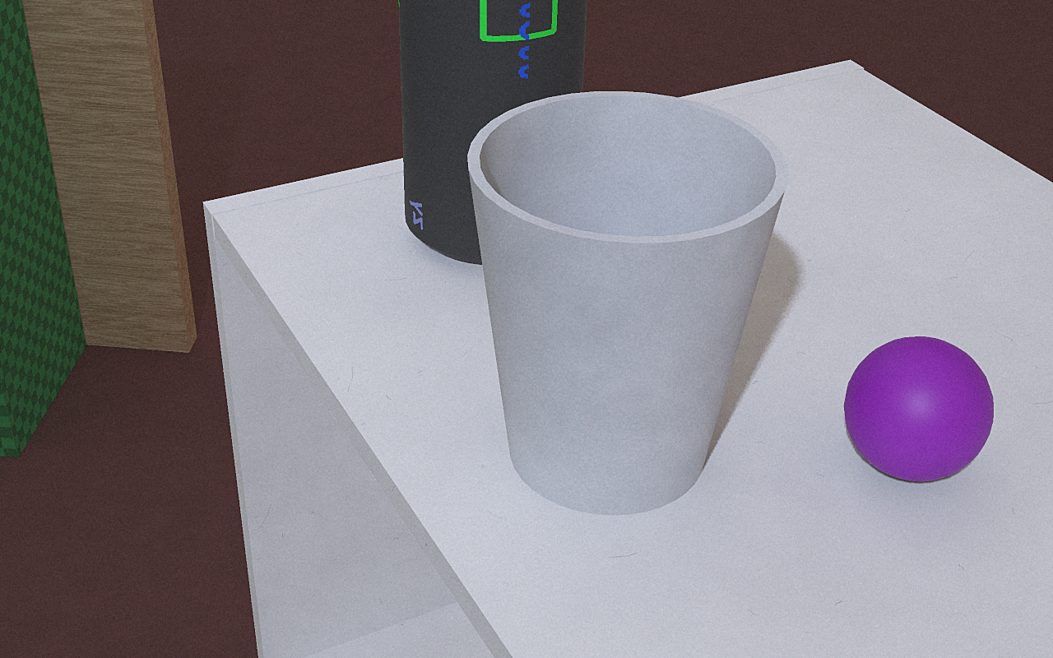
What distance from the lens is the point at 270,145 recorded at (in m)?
3.543

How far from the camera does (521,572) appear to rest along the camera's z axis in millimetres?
365

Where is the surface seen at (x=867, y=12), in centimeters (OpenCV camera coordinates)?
(103.9, -96.4, 434.6)

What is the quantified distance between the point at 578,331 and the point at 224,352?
0.243 metres

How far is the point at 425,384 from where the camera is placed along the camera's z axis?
1.410ft

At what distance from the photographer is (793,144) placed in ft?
1.853

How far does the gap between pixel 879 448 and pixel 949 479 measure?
31mm

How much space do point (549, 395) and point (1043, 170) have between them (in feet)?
11.287

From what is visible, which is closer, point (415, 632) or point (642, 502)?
point (642, 502)

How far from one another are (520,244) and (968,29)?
4232 millimetres

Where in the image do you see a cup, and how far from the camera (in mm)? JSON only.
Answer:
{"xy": [619, 308], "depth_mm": 334}

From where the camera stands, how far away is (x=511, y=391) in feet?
1.229

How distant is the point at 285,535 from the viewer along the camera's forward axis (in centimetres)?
60.7

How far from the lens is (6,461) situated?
2.534 metres

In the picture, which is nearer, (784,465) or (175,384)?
(784,465)

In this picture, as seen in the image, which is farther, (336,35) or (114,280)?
(336,35)

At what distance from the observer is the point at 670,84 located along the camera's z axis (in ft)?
12.771

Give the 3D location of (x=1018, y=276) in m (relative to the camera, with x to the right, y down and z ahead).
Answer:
(0.168, -0.018, 0.488)
